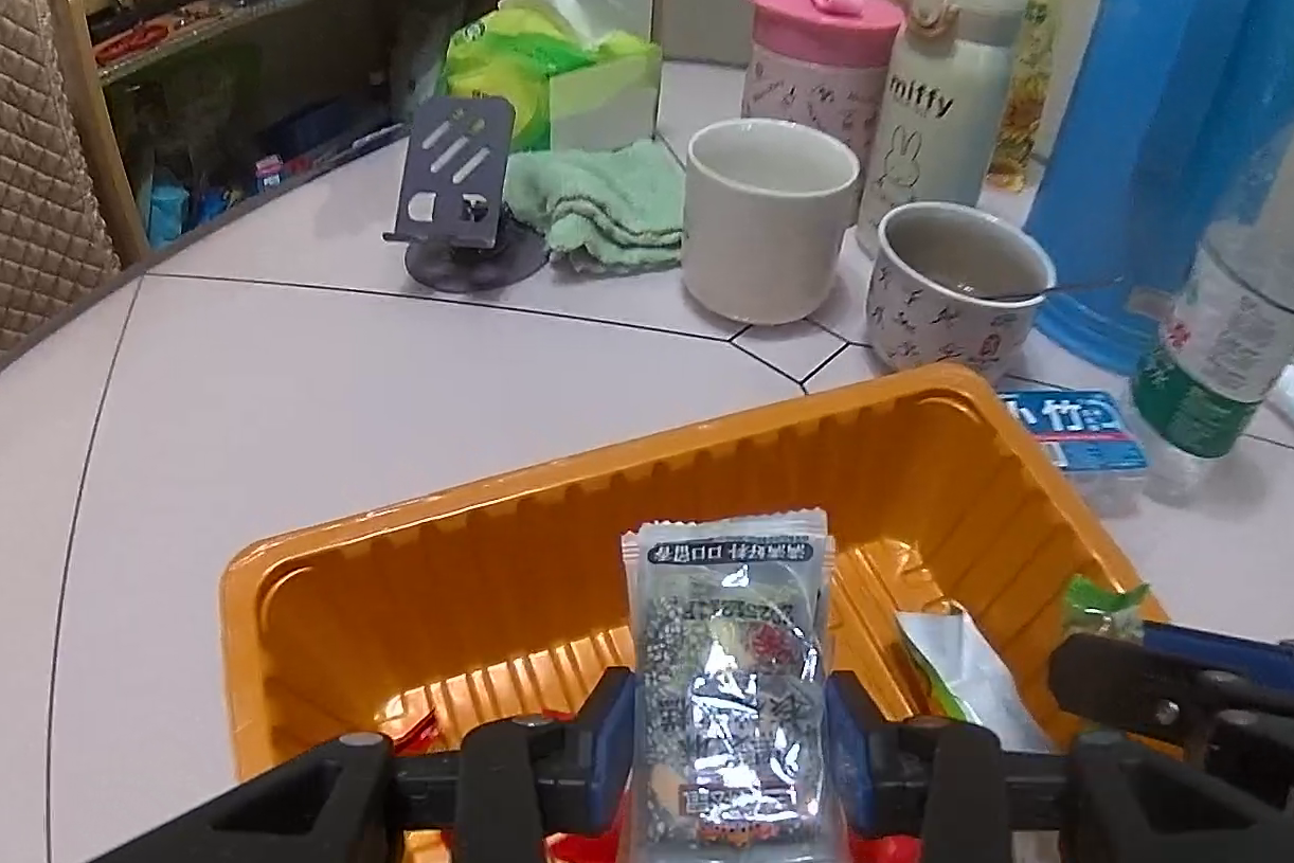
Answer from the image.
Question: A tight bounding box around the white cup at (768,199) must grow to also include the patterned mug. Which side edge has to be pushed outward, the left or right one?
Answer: right

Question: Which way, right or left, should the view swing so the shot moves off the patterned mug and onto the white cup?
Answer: left

